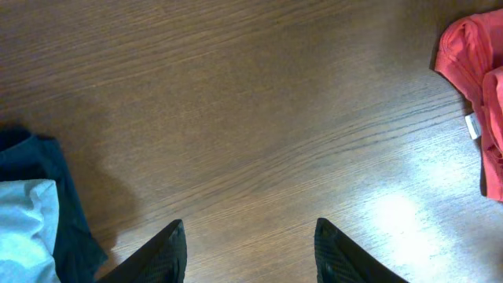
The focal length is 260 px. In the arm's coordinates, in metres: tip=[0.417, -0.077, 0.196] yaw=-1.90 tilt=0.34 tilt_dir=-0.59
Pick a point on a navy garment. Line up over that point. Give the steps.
Navy garment: pixel (32, 159)
Where the gripper would land: (235, 148)
Gap right in the picture ≈ -0.197 m
Gap up in the picture ≈ -0.004 m
Picture right, in the arm's axes = (cos(yaw), sin(yaw)) = (cos(-1.90), sin(-1.90)) = (-0.323, -0.946)
Picture up, in the arm's axes = (-sin(yaw), cos(yaw)) = (0.946, -0.323)
Move = gap right · picture right + gap up · picture up = -0.197 · (-0.323, -0.946) + (-0.004) · (0.946, -0.323) = (0.060, 0.188) m
Target = tip + move = (0.417, -0.077) + (0.060, 0.188) = (0.477, 0.111) m
Length of the move = √(0.060² + 0.188²) = 0.197 m
Already lined up (within 0.02 m)? 0.197 ≥ 0.02, so no
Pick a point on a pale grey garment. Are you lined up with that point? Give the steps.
Pale grey garment: pixel (28, 196)
Where the gripper would land: (235, 148)
Gap right in the picture ≈ -0.177 m
Gap up in the picture ≈ -0.029 m
Picture right, in the arm's axes = (cos(yaw), sin(yaw)) = (cos(-1.90), sin(-1.90)) = (-0.323, -0.946)
Picture up, in the arm's axes = (-sin(yaw), cos(yaw)) = (0.946, -0.323)
Move = gap right · picture right + gap up · picture up = -0.177 · (-0.323, -0.946) + (-0.029) · (0.946, -0.323) = (0.030, 0.177) m
Target = tip + move = (0.417, -0.077) + (0.030, 0.177) = (0.447, 0.100) m
Length of the move = √(0.030² + 0.177²) = 0.180 m
Lined up (within 0.02 m)? 0.180 ≥ 0.02, so no
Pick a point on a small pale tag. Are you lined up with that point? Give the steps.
Small pale tag: pixel (470, 118)
Where the gripper would land: (235, 148)
Gap right in the picture ≈ 0.299 m
Gap up in the picture ≈ 0.038 m
Picture right, in the arm's axes = (cos(yaw), sin(yaw)) = (cos(-1.90), sin(-1.90)) = (-0.323, -0.946)
Picture up, in the arm's axes = (-sin(yaw), cos(yaw)) = (0.946, -0.323)
Move = gap right · picture right + gap up · picture up = 0.299 · (-0.323, -0.946) + 0.038 · (0.946, -0.323) = (-0.061, -0.295) m
Target = tip + move = (0.417, -0.077) + (-0.061, -0.295) = (0.356, -0.372) m
Length of the move = √((-0.061)² + (-0.295)²) = 0.301 m
Lined up (within 0.02 m)? 0.301 ≥ 0.02, so no
